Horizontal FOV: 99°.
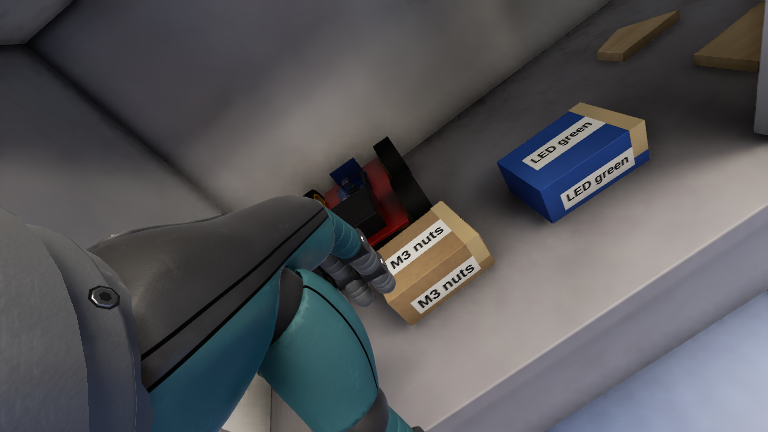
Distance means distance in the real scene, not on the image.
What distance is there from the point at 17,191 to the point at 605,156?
0.472 m

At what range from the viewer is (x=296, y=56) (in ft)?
1.452

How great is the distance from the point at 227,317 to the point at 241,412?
31.0 centimetres

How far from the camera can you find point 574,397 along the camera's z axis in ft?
0.952

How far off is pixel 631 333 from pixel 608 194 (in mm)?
116

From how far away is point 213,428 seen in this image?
6.2cm

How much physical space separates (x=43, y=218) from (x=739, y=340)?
1.903 ft

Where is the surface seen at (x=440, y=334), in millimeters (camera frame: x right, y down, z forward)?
(50, 104, 289)

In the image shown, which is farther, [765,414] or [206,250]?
[765,414]

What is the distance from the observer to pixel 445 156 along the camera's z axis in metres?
0.480

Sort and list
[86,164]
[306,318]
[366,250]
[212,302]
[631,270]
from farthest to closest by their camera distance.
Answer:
[86,164]
[631,270]
[366,250]
[306,318]
[212,302]

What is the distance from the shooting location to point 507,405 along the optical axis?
0.865 feet

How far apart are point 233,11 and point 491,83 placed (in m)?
0.383

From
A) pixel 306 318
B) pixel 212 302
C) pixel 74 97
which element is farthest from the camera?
pixel 74 97

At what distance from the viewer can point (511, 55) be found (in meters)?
0.521

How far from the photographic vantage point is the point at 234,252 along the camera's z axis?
7.3 cm

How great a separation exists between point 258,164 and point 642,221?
1.530 ft

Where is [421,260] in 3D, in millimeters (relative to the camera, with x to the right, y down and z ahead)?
(34, 40, 300)

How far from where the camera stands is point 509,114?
18.21 inches

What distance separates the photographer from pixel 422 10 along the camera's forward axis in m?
0.457

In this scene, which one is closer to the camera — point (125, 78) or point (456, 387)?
point (456, 387)

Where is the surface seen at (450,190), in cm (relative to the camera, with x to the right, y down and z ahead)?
(8.5, -3.2, 42.0)

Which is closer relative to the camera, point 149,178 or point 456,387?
point 456,387
